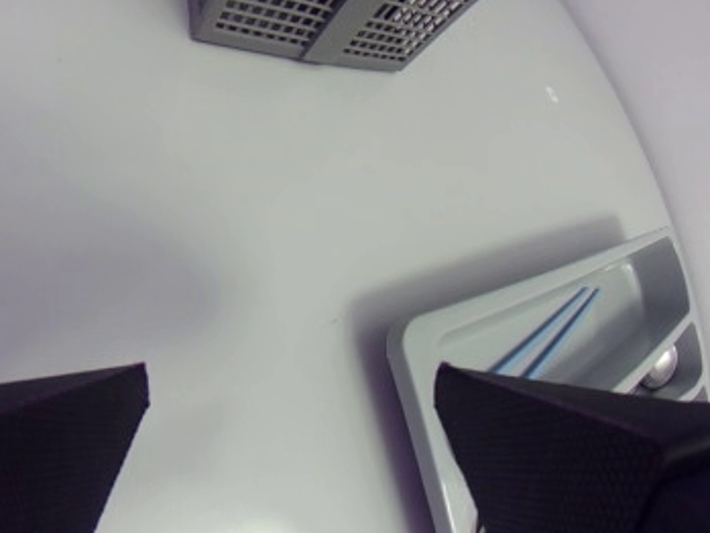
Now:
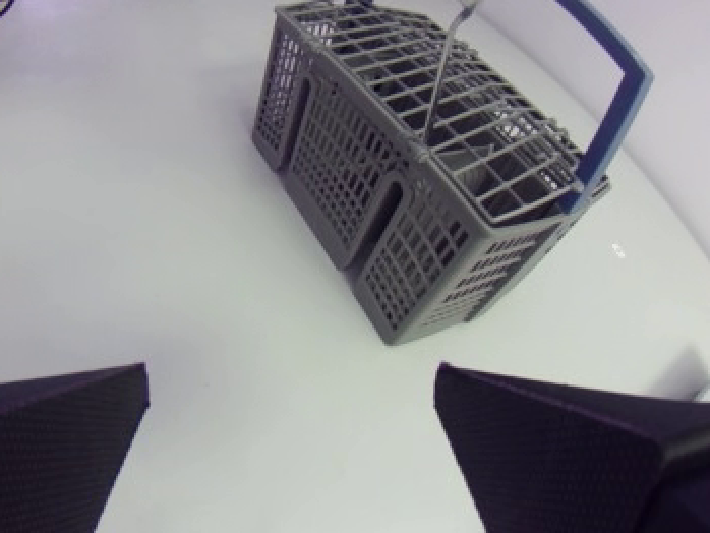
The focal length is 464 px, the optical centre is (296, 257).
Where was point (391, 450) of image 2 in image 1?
[247, 163]
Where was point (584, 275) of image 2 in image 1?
[509, 94]
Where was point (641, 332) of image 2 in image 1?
[563, 172]
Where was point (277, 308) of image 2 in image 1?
[156, 8]
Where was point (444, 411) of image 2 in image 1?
on the gripper
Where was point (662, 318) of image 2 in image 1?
[587, 173]
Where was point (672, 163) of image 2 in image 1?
[627, 56]
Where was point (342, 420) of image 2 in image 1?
[197, 118]
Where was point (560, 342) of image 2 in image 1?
[470, 135]
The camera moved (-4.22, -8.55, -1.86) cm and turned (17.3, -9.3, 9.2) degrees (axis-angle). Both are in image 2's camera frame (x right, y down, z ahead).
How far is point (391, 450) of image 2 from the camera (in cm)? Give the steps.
Same point in image 1: (247, 163)
Lens distortion: too large to triangulate
Estimated depth ~ 24.1 cm
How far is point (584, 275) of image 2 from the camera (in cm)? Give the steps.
Same point in image 1: (509, 94)
Lens distortion: too large to triangulate
Estimated depth ~ 37.7 cm
